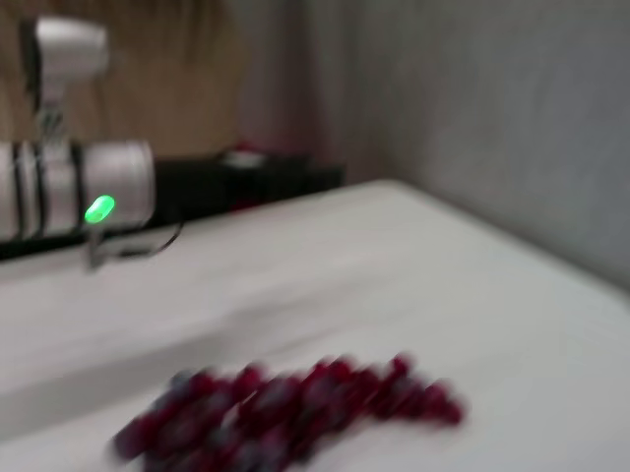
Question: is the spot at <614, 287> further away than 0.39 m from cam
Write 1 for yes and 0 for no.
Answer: 1

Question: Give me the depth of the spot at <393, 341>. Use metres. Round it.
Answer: Looks like 0.51 m.

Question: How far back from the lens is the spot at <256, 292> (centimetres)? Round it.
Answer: It's about 60 cm away.

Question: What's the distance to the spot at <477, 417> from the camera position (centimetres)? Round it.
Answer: Close to 43 cm.

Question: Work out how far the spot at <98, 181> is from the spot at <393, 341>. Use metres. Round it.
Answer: Best guess: 0.27 m.

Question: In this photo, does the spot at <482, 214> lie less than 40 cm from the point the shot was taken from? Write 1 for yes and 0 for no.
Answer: 0

